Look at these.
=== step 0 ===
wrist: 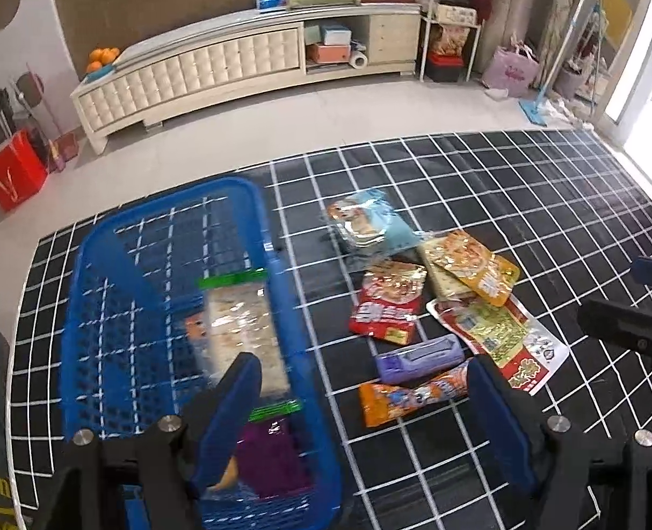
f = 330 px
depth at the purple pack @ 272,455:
0.239m
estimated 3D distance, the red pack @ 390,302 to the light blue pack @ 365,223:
0.086m
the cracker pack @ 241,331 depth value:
0.272m
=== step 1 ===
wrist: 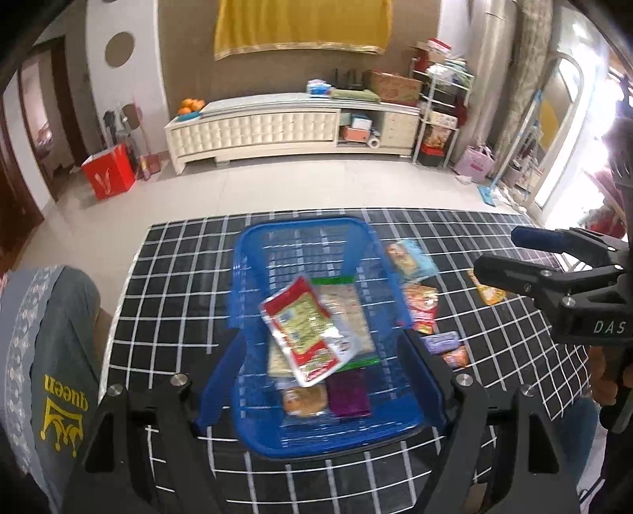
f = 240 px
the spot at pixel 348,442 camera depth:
0.156m
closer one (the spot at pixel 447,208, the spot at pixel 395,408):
The spot at pixel 395,408
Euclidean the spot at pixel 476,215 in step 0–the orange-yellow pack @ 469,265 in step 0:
0.105m
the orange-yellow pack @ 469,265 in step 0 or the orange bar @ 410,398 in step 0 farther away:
The orange-yellow pack
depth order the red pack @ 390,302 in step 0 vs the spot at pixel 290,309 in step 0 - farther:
The red pack @ 390,302 in step 0
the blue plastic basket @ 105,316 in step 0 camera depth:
0.296m
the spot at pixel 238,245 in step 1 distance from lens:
0.279m
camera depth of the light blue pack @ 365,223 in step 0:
0.346m
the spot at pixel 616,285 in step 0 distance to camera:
0.315m
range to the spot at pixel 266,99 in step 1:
1.277m
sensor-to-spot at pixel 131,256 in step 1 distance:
0.988m
